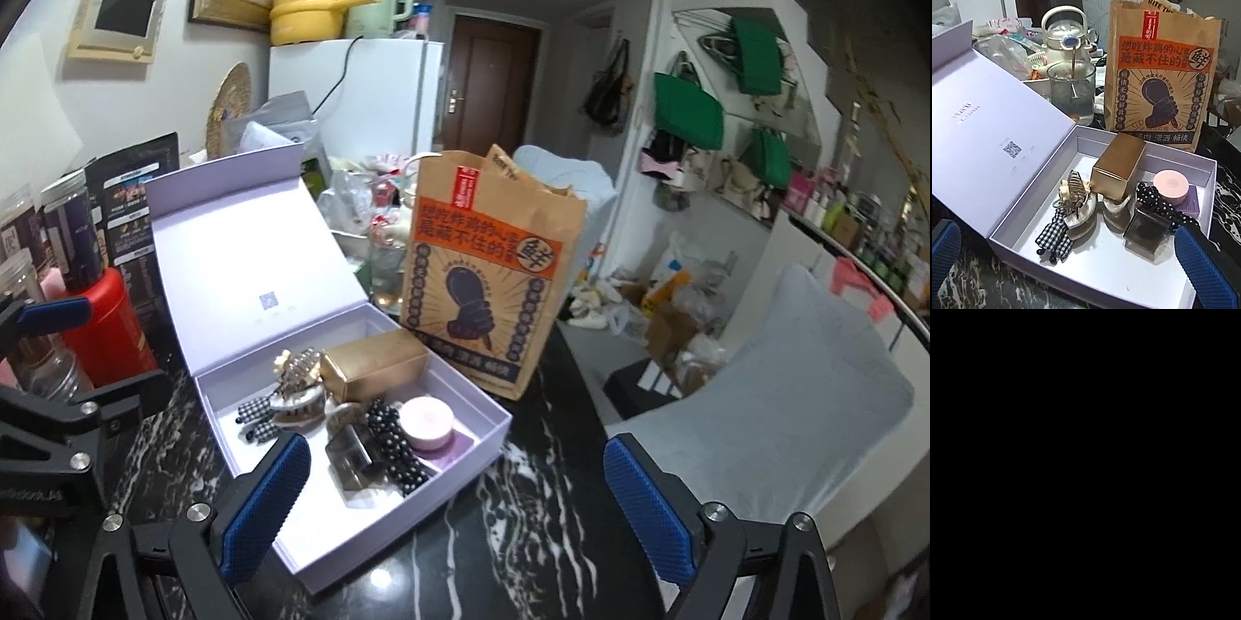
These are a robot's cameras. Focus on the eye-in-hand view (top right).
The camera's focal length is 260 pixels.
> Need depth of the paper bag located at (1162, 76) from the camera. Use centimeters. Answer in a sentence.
The camera sees the paper bag located at (1162, 76) at a depth of 33.4 cm.
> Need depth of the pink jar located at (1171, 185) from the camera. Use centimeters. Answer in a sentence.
The camera sees the pink jar located at (1171, 185) at a depth of 32.0 cm.
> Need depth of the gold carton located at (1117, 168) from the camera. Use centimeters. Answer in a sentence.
The camera sees the gold carton located at (1117, 168) at a depth of 30.4 cm.
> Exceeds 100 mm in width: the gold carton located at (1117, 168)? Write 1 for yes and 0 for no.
0
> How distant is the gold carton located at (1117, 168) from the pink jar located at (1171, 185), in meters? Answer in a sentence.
The straight-line distance between the pink jar located at (1171, 185) and the gold carton located at (1117, 168) is 0.083 m.
